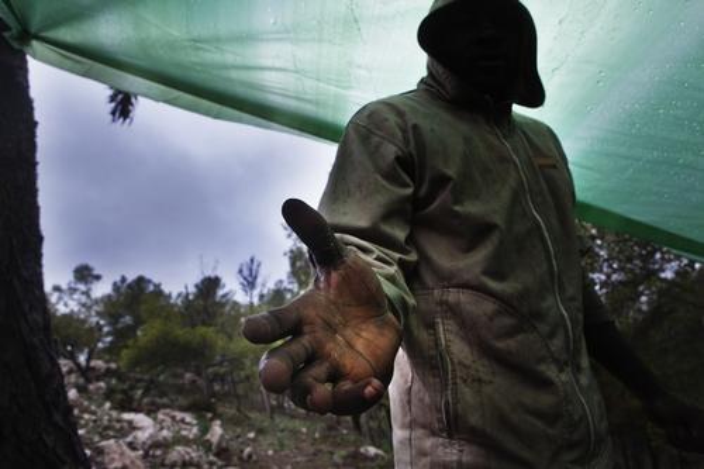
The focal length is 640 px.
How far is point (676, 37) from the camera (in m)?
1.338
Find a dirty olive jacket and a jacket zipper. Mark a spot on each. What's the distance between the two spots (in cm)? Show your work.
Dirty olive jacket: pixel (472, 279), depth ≈ 97.1 cm
Jacket zipper: pixel (555, 286), depth ≈ 104.8 cm
Gap across the image ≈ 15.1 cm
Depth gap = 104.8 - 97.1 = 7.7 cm
Straight-line distance = √(gap across the image² + depth gap²) = √(15.1² + 7.7²) = 16.9 cm
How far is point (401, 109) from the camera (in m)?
1.073
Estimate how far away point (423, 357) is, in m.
0.951
